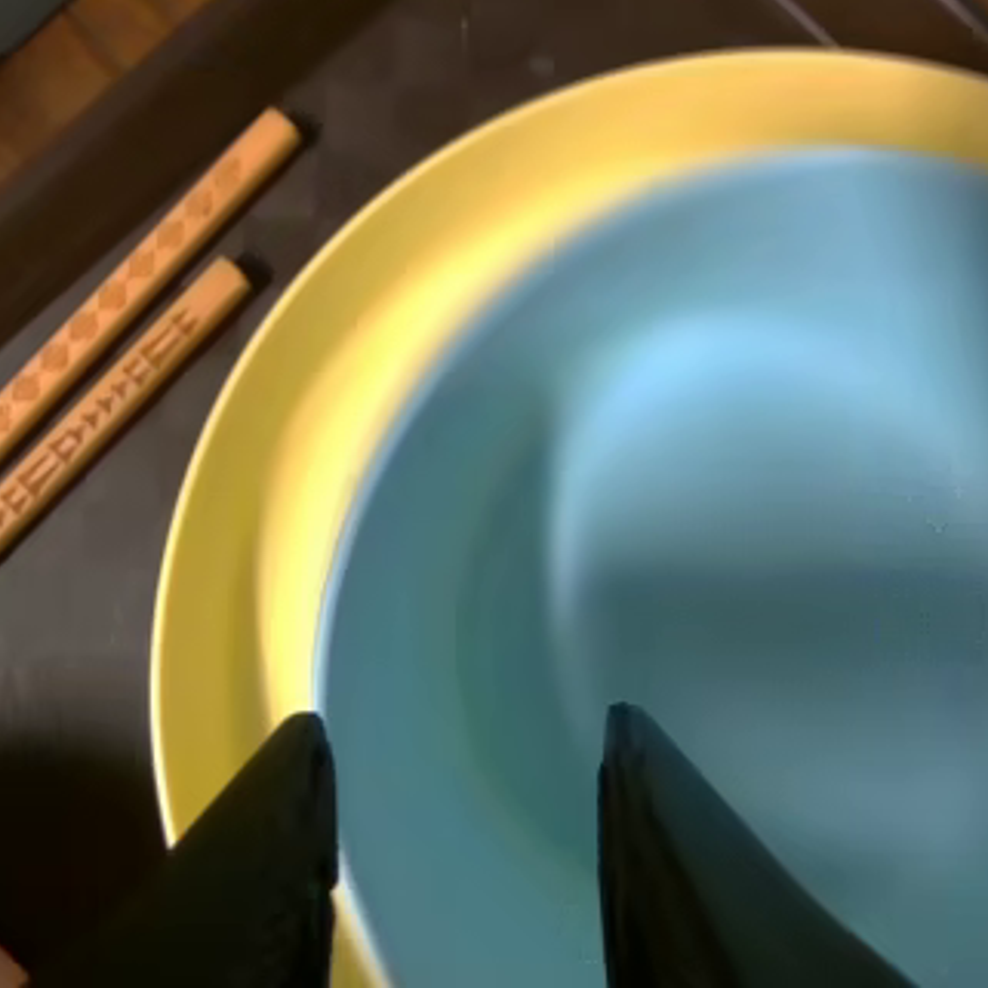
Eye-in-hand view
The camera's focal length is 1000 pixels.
What vertical jog, in the gripper's frame, puts the fingertips in line with the plate seen at (478, 213)? Round it.
=> 0.04 m up.
remaining fingertip advance to the plate seen at (478, 213)? Round it.
=> About 0.08 m.
